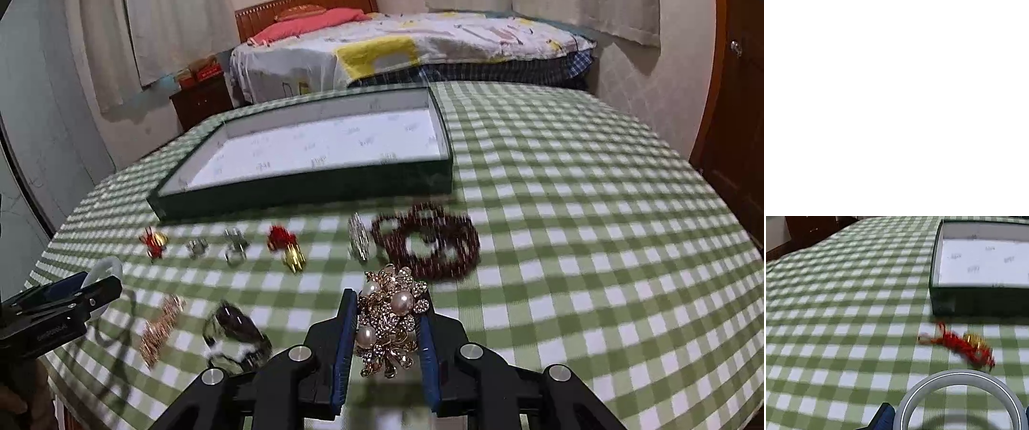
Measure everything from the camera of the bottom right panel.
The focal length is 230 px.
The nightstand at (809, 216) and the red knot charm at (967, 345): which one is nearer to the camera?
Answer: The red knot charm
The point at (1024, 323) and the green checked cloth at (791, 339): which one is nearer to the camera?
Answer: The point at (1024, 323)
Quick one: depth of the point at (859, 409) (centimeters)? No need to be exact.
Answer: 16 centimeters
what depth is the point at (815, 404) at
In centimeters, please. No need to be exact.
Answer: 17 centimeters
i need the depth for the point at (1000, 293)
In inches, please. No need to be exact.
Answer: 7 inches
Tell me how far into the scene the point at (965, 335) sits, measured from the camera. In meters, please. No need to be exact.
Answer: 0.18 meters
